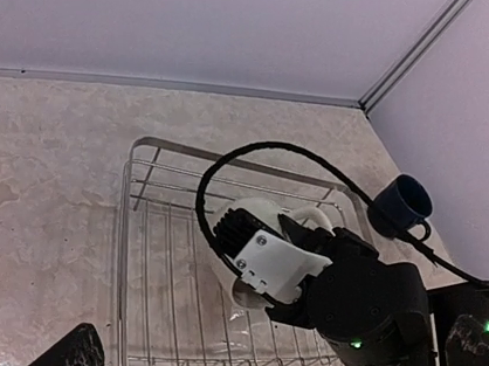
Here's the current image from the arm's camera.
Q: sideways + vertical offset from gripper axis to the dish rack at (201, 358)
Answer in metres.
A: left by 0.073, down by 0.302
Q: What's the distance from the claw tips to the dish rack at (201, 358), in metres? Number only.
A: 0.369
